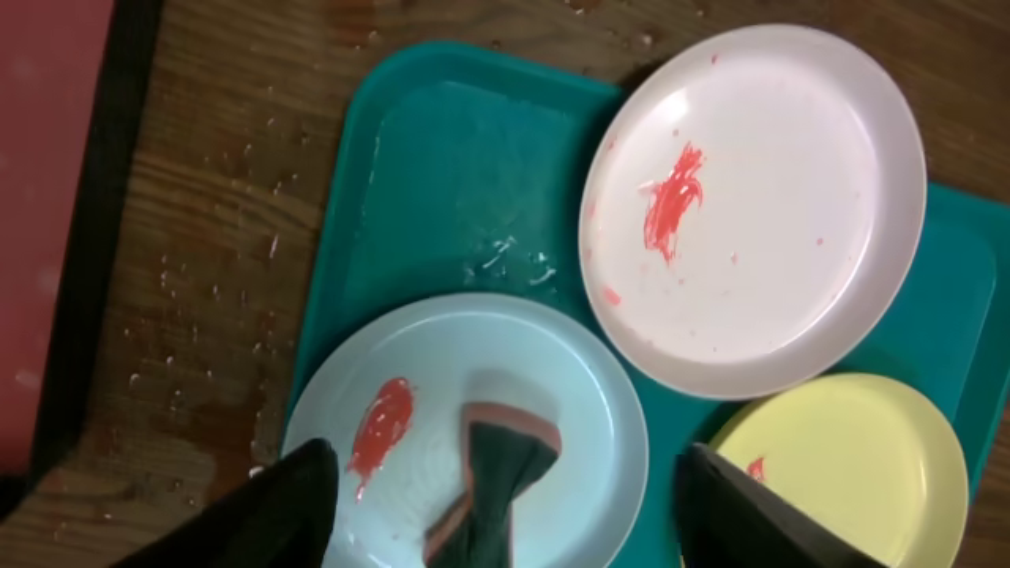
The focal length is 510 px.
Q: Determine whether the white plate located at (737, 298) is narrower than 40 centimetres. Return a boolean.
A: true
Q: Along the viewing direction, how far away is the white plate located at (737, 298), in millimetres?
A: 287 millimetres
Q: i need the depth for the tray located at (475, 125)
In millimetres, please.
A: 256 millimetres
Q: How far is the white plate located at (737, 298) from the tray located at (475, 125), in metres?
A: 0.172 metres
